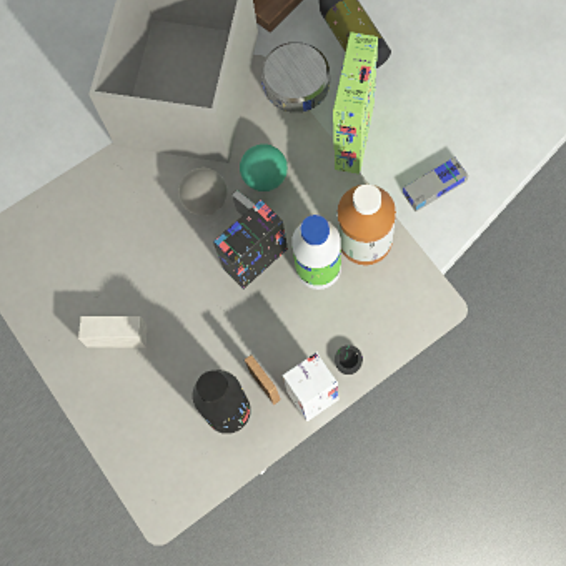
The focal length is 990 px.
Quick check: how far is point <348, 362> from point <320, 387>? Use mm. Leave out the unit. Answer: 109
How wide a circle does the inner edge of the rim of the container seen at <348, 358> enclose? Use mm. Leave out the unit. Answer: 22
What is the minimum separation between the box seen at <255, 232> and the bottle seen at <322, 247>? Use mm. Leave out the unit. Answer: 17
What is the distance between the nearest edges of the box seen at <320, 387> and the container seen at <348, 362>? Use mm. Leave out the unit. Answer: 18
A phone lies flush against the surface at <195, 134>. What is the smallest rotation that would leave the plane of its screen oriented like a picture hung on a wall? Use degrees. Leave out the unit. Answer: 0
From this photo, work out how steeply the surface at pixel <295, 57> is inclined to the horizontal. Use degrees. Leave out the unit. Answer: 0
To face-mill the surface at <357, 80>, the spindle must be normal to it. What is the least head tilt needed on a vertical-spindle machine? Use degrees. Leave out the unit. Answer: 0
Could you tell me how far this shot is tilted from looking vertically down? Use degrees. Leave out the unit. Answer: 17
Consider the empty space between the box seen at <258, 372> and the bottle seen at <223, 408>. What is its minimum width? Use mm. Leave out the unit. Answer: 19
